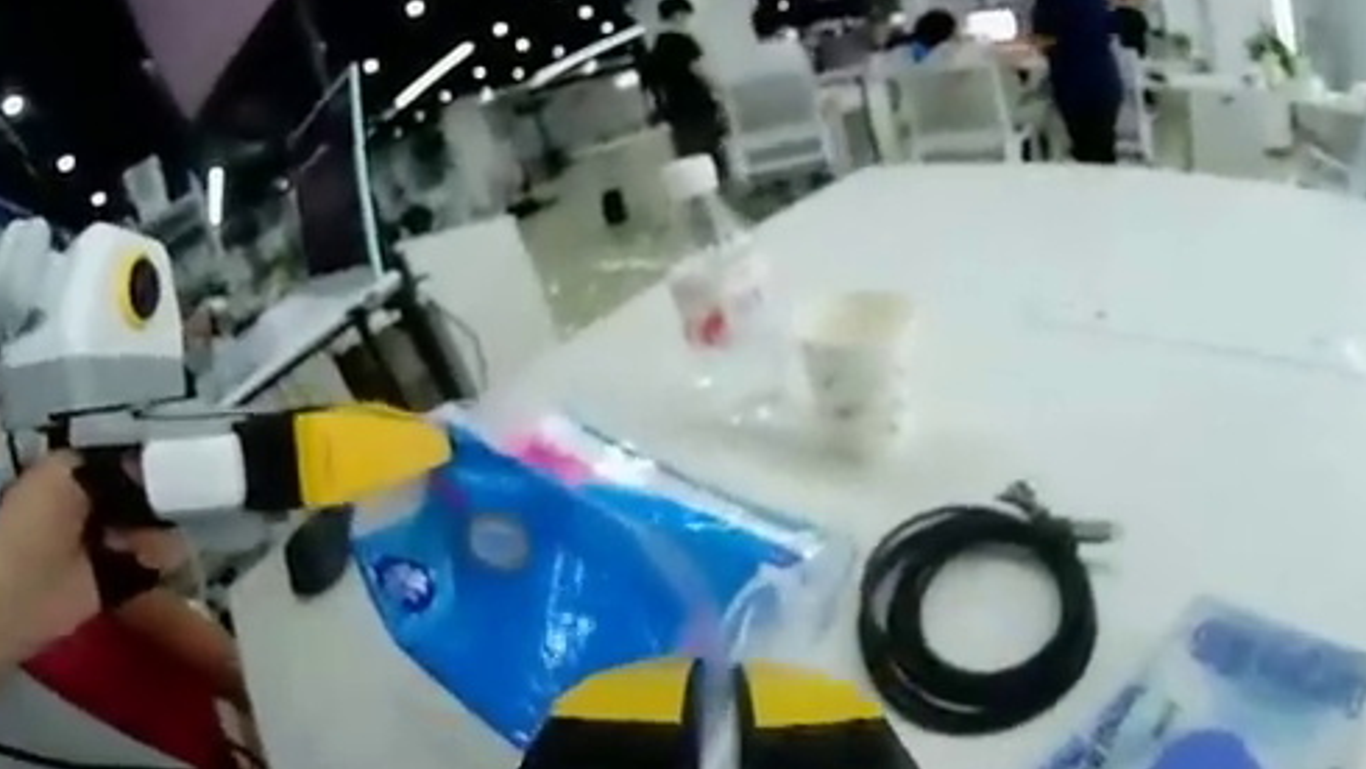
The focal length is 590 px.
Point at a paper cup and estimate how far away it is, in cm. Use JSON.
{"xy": [846, 371], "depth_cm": 29.9}
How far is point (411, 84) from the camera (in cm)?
382.0
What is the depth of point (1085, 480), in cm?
26.4
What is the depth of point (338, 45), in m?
3.15
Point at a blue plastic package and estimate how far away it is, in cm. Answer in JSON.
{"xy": [528, 580], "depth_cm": 15.6}
